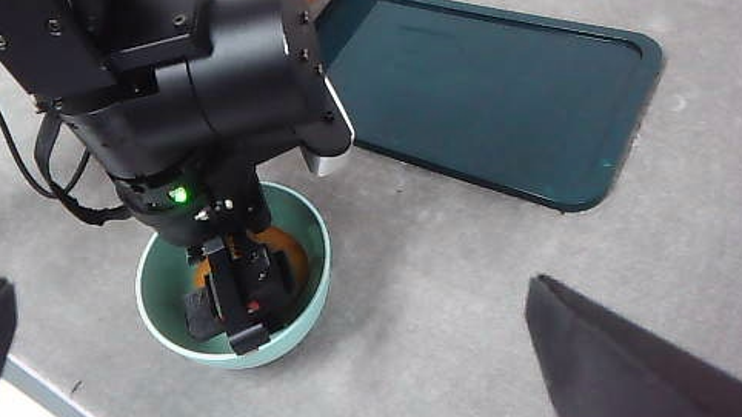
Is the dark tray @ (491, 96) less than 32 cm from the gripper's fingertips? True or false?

False

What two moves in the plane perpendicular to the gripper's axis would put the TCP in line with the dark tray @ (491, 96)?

Right by 16.2 cm / down by 8.8 cm

